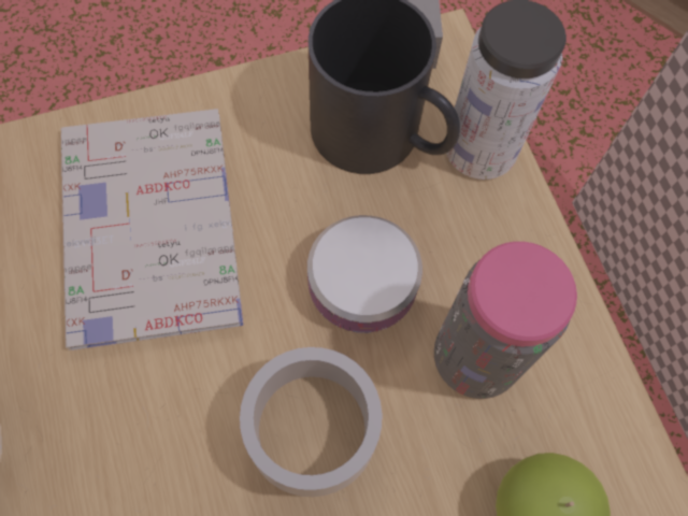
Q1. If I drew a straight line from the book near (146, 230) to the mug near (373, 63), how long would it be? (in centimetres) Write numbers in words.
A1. Twenty-three centimetres

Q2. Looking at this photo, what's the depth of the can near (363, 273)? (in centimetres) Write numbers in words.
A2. Fifty-six centimetres

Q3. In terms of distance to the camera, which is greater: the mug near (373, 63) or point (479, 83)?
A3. The mug near (373, 63)

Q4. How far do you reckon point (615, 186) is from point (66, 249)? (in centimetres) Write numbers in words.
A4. Eighty-four centimetres

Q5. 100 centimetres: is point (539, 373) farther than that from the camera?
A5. No

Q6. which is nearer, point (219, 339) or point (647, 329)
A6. Point (219, 339)

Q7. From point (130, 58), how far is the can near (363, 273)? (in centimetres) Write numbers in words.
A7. One hundred centimetres

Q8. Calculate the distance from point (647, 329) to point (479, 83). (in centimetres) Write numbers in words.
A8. Seventy-nine centimetres

